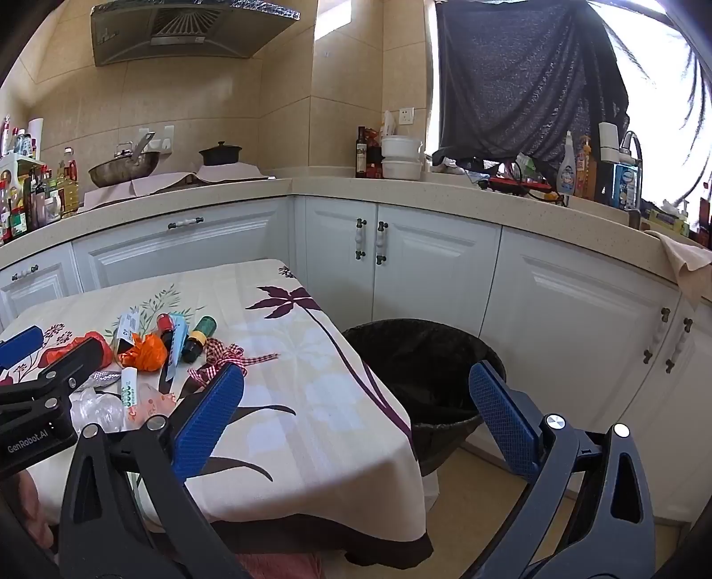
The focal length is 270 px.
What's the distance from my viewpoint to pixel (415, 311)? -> 72.1 cm.
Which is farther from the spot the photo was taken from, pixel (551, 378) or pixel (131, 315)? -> Pixel (551, 378).
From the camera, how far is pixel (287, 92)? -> 101.0 cm.
